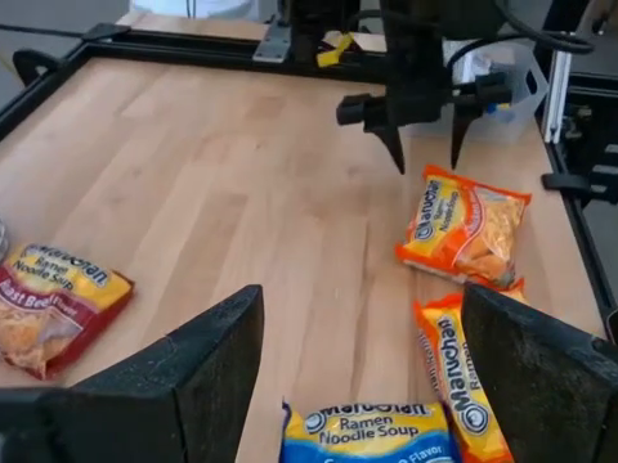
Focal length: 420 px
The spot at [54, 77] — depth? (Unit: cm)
64.4
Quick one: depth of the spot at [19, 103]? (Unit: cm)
59.5
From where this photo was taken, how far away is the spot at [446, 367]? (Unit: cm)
32.4
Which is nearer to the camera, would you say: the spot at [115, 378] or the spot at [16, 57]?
spot at [115, 378]
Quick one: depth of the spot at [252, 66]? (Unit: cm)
68.2
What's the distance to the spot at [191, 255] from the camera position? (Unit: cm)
43.5
